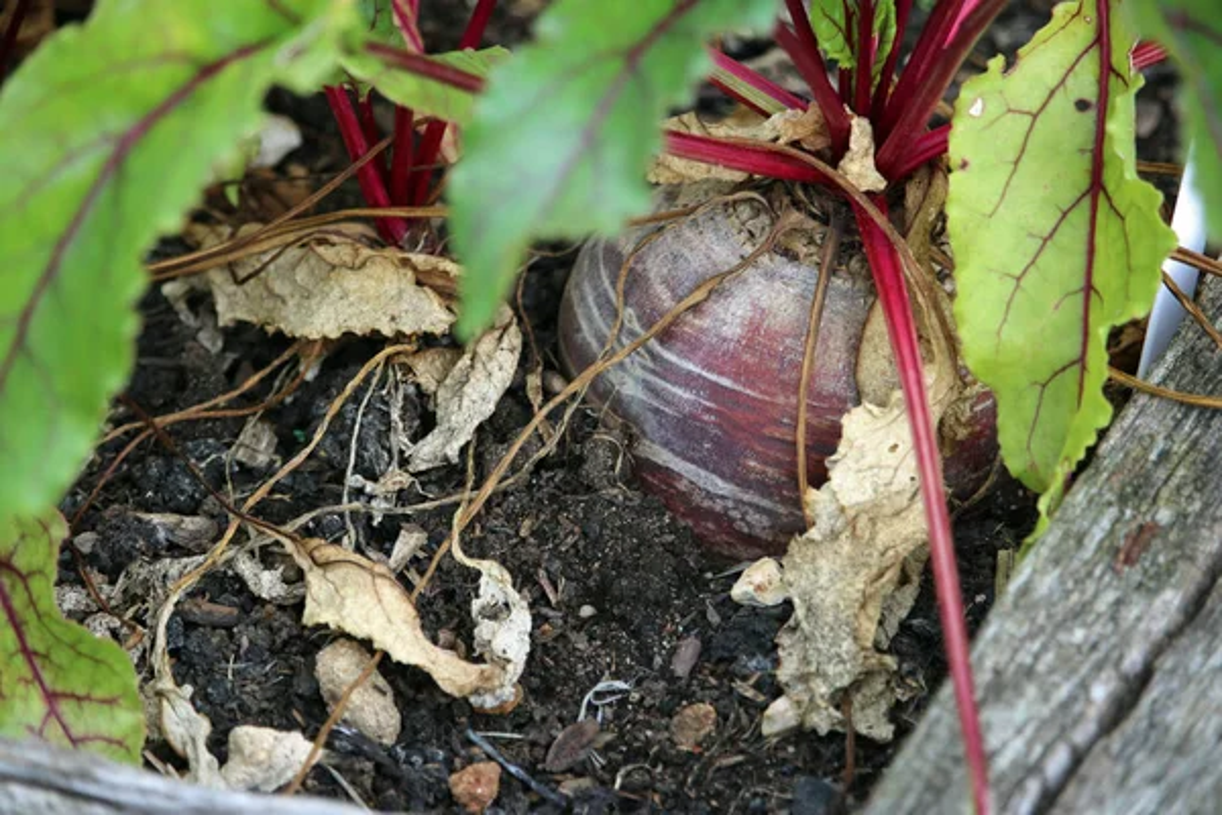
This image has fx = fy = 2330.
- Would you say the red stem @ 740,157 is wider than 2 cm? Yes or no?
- No.
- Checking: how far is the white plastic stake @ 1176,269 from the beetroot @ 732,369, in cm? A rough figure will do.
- Around 12 cm.
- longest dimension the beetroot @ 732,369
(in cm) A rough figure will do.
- Roughly 11 cm.
